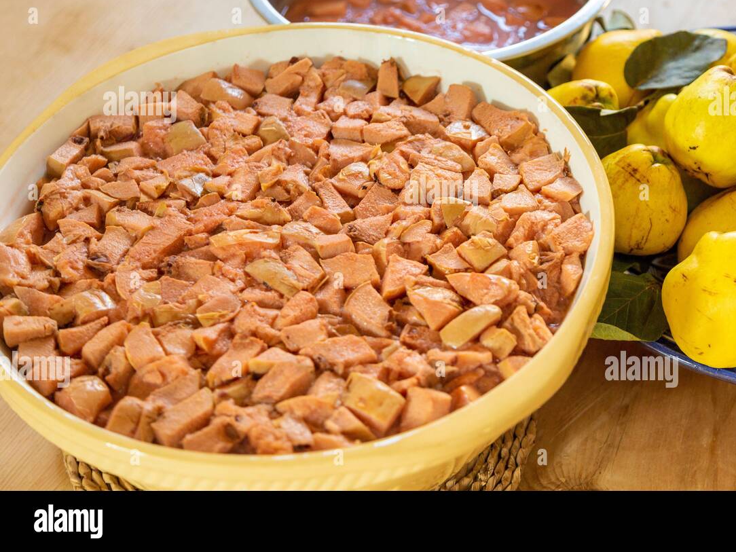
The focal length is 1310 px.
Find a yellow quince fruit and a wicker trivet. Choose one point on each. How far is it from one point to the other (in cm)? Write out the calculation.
Yellow quince fruit: at (724, 301), depth ≈ 79.9 cm
Wicker trivet: at (468, 476), depth ≈ 81.4 cm
Gap in the image plane ≈ 19.0 cm
Depth gap = 81.4 − 79.9 = 1.5 cm
Straight-line distance = √(gap in the image plane² + depth gap²) = √(19.0² + 1.5²) = 19.1 cm
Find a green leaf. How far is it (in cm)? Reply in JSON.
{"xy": [671, 60], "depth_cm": 97.3}
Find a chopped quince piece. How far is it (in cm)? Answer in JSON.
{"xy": [485, 288], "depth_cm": 76.6}
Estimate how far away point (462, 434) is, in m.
0.694
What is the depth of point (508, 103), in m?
0.888
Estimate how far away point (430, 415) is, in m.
0.709
